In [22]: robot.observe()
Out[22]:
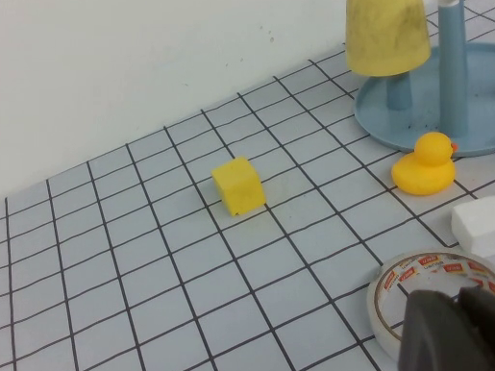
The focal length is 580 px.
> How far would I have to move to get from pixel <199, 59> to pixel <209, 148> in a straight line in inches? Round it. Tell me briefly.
Roughly 4 inches.
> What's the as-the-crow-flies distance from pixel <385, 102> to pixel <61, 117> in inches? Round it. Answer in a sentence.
It's about 14 inches.
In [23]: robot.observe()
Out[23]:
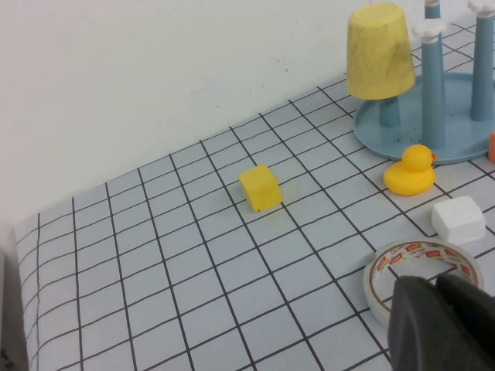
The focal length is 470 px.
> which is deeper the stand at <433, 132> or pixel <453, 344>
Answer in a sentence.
The stand at <433, 132> is deeper.
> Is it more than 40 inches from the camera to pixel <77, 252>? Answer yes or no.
No
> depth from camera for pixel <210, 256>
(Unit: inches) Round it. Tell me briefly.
About 20 inches.
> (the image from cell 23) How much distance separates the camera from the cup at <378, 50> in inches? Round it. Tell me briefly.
Approximately 20 inches.
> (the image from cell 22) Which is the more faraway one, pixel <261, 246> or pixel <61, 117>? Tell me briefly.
Pixel <61, 117>, by depth.
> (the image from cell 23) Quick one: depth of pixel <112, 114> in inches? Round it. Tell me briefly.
25 inches.
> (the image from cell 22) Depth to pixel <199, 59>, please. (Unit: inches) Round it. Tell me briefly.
Roughly 26 inches.
